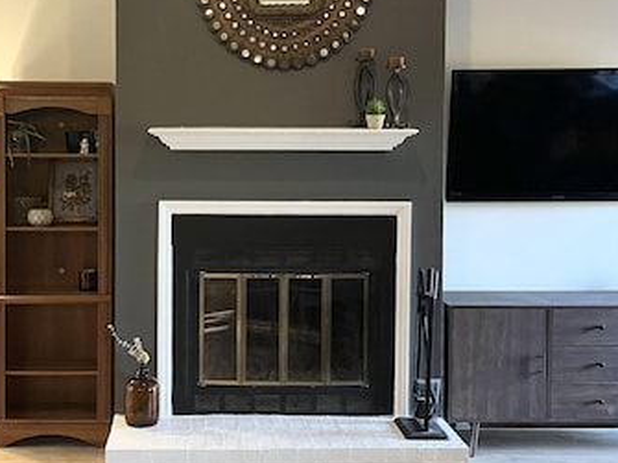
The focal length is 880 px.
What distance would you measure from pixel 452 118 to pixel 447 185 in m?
0.34

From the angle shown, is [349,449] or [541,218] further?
[541,218]

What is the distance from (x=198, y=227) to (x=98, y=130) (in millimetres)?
712

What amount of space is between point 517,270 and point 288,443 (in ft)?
5.35

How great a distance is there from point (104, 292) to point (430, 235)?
1587 millimetres

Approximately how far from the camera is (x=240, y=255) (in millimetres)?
4074

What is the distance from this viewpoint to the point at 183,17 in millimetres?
3939

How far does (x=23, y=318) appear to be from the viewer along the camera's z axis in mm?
4484

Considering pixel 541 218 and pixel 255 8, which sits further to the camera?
pixel 541 218

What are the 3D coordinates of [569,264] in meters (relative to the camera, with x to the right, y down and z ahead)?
(1.35, 0.17, 4.74)

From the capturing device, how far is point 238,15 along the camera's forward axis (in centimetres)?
394

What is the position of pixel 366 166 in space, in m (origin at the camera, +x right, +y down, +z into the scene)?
(0.26, -0.30, 4.09)

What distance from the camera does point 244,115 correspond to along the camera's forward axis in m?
4.00

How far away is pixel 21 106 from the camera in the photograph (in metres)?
4.08

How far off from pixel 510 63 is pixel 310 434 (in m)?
2.13

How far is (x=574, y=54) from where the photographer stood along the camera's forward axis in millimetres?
4601

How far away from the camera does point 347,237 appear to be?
410 cm

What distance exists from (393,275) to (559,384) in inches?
36.9

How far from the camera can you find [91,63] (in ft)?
14.5

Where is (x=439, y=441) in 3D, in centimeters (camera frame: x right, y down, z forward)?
(55, 89, 389)
